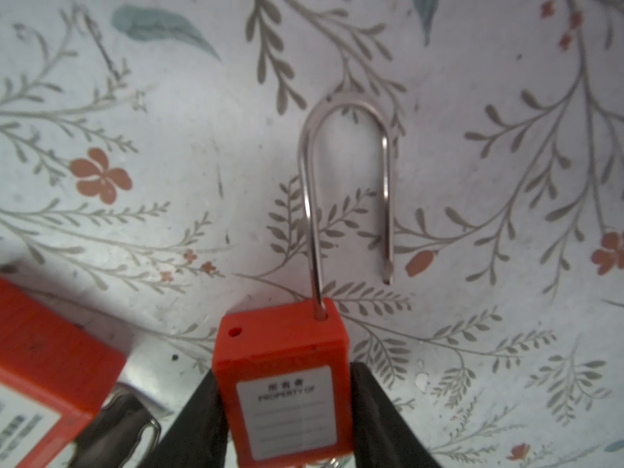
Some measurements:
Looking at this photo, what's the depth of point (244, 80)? The depth of point (244, 80) is 6.6 centimeters.
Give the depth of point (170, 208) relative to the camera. Point (170, 208) appears at a camera distance of 7.3 centimeters.
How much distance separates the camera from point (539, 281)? Point (539, 281) sits 10.9 centimeters from the camera.
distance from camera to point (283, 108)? The z-distance from the camera to point (283, 108) is 7.1 centimeters.
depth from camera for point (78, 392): The picture puts point (78, 392) at a depth of 6.9 centimeters.
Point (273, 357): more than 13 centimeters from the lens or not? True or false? false
